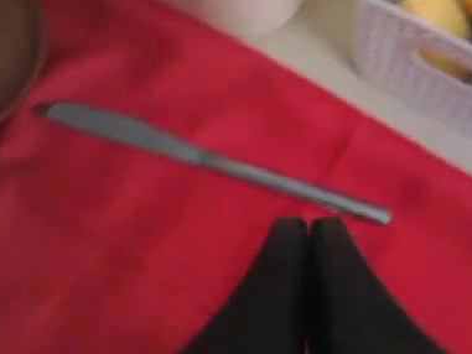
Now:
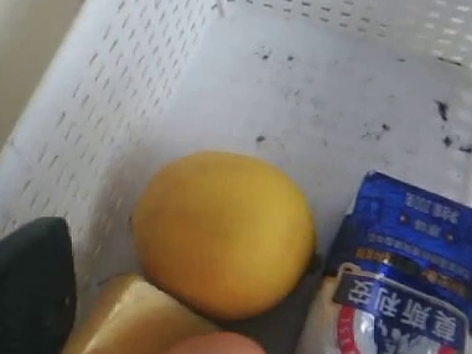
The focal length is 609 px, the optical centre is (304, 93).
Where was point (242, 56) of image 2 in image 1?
out of view
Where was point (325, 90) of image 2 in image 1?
out of view
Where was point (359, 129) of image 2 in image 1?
out of view
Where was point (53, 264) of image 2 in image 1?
on the gripper
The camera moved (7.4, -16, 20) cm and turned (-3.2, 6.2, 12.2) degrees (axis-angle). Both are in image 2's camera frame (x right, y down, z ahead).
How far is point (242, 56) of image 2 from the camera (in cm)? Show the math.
Match in image 1: out of view, so can't triangulate
Depth by eye ≈ 26.9 cm
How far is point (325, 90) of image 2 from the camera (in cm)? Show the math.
Match in image 1: out of view, so can't triangulate
Depth by eye ≈ 26.3 cm
